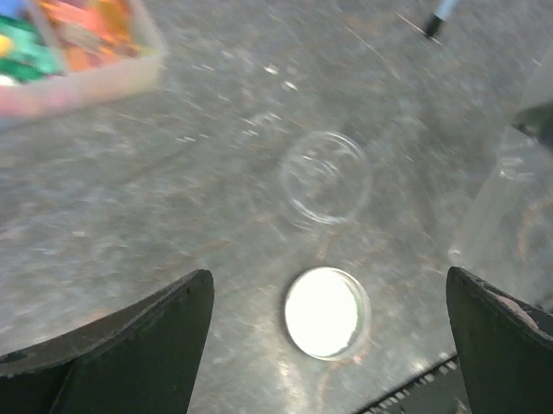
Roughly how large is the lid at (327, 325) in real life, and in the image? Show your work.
True size ≈ 8.9 cm
Edge pixels: (327, 266), (327, 361)
Size in pixels = 361 − 266 = 95 px
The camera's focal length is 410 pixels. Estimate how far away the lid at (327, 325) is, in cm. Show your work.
Depth = focal length × true size ÷ size in pixels = 410 × 8.9 ÷ 95 = 38.4 cm
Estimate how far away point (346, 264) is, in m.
0.411
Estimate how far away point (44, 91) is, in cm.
28.5
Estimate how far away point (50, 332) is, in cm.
29.3
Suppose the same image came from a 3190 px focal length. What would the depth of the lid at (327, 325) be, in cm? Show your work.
Depth = focal length × true size ÷ size in pixels = 3190 × 8.9 ÷ 95 = 298.9 cm
